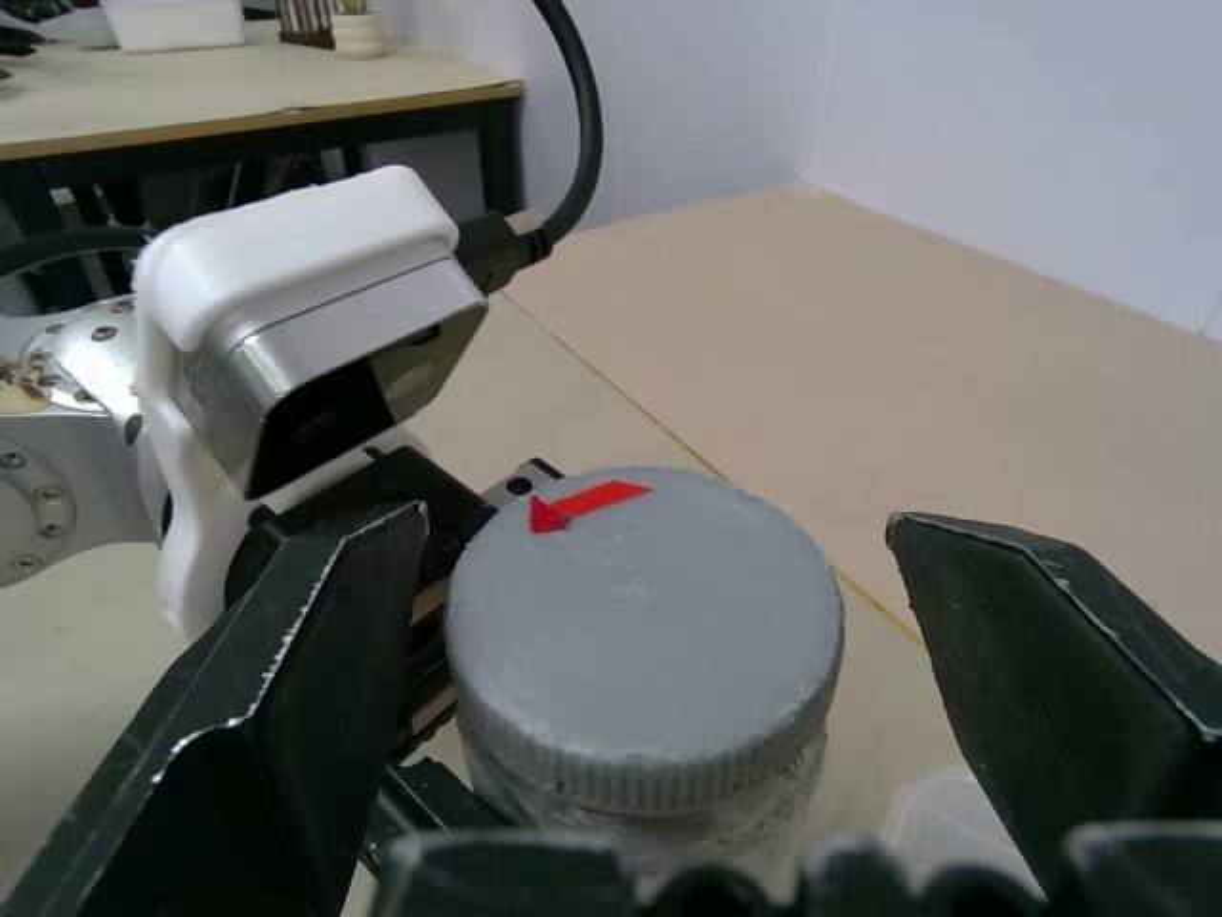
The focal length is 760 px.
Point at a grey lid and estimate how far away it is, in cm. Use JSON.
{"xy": [646, 650], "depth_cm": 8.2}
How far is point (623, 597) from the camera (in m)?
0.088
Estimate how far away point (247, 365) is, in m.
0.099
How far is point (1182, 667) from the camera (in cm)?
6.1
